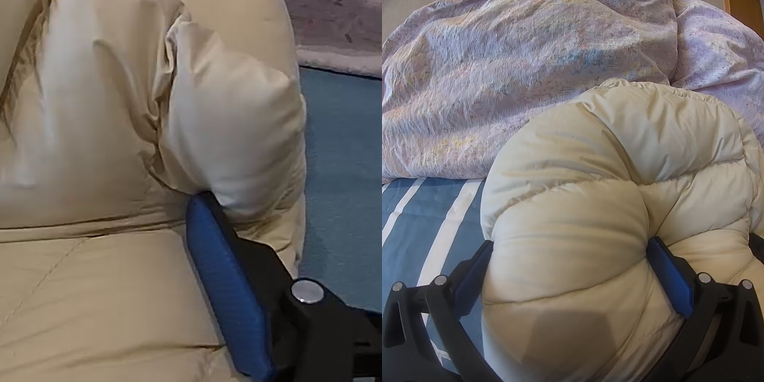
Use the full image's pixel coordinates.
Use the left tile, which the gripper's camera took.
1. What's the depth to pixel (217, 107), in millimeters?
95 mm
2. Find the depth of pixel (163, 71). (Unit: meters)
0.10 m
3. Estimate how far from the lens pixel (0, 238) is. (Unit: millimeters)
107 mm
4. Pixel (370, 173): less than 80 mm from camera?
No
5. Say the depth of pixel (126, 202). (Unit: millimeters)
110 mm
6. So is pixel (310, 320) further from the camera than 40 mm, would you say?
Yes
